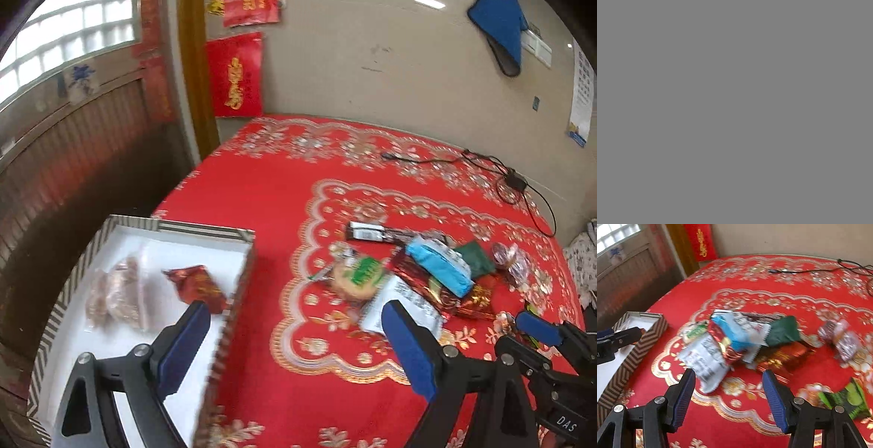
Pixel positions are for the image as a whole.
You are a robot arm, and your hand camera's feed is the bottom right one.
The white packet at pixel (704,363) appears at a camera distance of 20.1 cm.
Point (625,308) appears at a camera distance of 51.2 cm.
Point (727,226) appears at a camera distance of 52.9 cm.
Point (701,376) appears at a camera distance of 19.3 cm.
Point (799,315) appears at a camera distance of 25.7 cm.
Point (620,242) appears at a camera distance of 38.2 cm.
